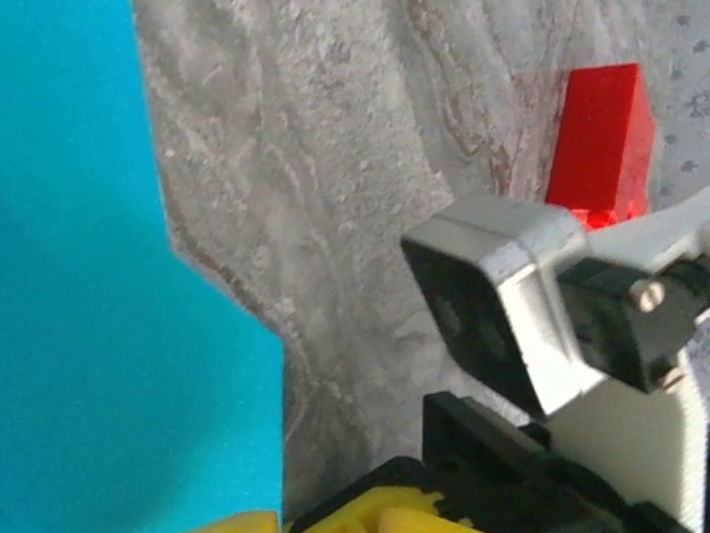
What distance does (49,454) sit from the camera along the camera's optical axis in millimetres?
96

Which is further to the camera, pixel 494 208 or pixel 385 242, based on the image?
pixel 385 242

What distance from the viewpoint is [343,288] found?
0.176 meters

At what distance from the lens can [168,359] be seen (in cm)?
11.9

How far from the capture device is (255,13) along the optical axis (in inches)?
5.48

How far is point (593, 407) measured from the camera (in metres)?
0.147

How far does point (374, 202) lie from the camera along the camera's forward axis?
0.186 m

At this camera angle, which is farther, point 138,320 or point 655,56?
point 655,56

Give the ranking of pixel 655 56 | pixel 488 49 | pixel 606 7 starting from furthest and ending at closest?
pixel 655 56 > pixel 606 7 > pixel 488 49

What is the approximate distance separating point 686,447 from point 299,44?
12.3 cm

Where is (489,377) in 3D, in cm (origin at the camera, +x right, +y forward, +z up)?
(3.1, 15.0, -2.6)

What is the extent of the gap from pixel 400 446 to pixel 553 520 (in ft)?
0.268

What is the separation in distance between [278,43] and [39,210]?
7.3cm

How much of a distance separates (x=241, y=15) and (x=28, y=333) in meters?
0.080

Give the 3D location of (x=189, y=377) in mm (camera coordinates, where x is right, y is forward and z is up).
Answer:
(-33, 125, -22)

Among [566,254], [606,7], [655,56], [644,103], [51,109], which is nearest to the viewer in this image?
[51,109]

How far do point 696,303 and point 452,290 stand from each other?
0.153 ft

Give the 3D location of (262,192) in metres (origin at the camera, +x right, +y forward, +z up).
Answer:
(-0.021, 0.145, 0.017)

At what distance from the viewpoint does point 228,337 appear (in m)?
0.132

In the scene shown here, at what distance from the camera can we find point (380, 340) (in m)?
0.195

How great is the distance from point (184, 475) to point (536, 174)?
0.230m

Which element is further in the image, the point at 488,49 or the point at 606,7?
the point at 606,7

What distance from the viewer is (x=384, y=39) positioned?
0.603 feet
